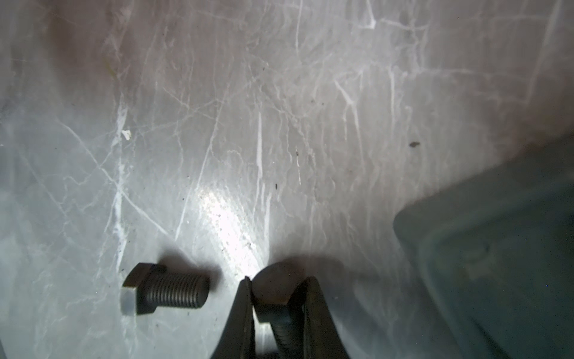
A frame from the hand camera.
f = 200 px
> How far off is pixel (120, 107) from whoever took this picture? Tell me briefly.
Looking through the camera, pixel (120, 107) is about 131 millimeters away.
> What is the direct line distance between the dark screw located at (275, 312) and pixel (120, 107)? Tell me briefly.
Going straight from the dark screw located at (275, 312) to pixel (120, 107) covers 147 millimeters.
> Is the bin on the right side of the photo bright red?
No, the bin on the right is a dull grey-green.
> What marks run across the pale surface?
White scratches and streaks
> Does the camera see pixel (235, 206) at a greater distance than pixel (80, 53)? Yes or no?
no
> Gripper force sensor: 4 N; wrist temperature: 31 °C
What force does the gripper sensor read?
4 N
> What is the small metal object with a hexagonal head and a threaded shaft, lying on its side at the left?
A hex bolt
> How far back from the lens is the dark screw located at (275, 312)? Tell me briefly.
The dark screw located at (275, 312) appears at a camera distance of 80 millimeters.
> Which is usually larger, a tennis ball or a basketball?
A basketball is larger than a tennis ball.
